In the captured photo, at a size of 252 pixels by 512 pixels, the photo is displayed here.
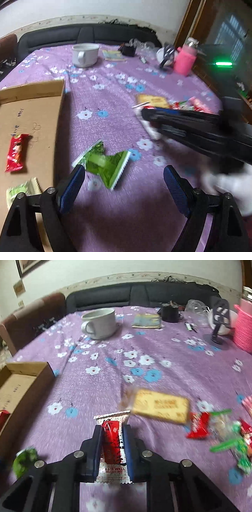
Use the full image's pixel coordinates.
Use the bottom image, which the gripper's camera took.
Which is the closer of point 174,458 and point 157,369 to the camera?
point 174,458

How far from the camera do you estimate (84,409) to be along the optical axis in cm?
17.3

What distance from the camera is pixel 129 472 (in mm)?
66

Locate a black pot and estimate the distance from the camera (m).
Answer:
(170,311), 0.344 m

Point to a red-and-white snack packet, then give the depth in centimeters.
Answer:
(112, 447), 10.2 centimeters

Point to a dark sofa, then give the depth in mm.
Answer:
(135, 294), 1085 mm

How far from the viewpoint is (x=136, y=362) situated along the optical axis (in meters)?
0.227

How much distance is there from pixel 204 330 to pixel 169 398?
30.7 cm

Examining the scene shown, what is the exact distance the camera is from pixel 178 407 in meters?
0.152

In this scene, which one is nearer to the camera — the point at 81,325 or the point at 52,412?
the point at 52,412

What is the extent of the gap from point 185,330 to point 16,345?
1.413 meters

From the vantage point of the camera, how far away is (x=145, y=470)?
65mm

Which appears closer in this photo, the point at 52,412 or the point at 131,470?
the point at 131,470

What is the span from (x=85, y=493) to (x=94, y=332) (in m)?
0.311

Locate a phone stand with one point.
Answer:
[218, 322]

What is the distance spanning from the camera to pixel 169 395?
0.534 feet

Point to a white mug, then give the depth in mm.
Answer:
(99,323), 275 mm

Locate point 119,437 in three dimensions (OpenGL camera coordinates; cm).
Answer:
(-0.5, -4.5, -10.7)

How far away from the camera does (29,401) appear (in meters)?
0.163

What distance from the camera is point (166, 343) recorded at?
0.898 ft

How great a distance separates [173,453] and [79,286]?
1.924 metres

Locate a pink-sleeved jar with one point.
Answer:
[247,326]

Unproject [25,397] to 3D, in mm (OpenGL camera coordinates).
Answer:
(-153, -16, -155)
